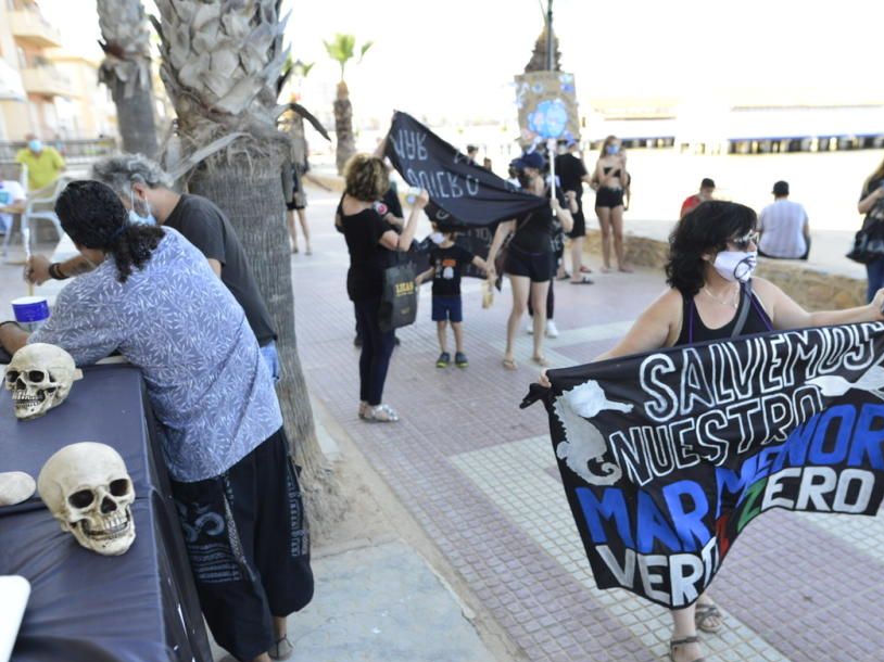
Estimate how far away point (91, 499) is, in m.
1.40
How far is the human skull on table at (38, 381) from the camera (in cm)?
192.3
